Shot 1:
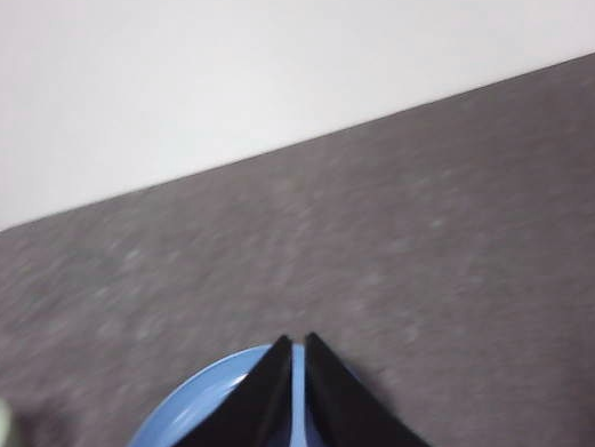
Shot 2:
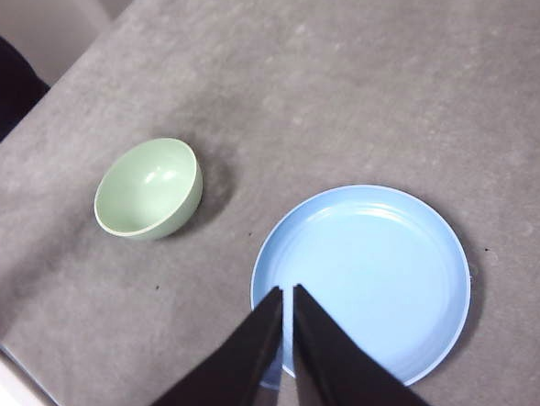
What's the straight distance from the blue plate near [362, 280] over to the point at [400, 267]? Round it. 4 cm
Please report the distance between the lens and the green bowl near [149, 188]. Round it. 57 cm
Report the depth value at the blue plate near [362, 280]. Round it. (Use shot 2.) 40 cm
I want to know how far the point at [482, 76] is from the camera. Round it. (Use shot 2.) 47 cm
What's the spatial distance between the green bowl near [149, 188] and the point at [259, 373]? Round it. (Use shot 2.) 51 cm
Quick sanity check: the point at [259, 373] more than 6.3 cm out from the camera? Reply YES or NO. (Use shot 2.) YES
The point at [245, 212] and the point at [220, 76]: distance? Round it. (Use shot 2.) 26 cm
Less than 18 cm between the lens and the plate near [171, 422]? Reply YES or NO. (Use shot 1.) NO
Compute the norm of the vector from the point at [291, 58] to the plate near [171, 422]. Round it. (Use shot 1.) 50 cm
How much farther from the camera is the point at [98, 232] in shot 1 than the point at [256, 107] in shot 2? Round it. 23 cm
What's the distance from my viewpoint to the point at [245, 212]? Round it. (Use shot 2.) 49 cm
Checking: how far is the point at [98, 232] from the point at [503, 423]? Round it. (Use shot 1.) 66 cm
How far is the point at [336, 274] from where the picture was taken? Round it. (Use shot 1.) 50 cm
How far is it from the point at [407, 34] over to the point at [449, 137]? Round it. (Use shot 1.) 15 cm
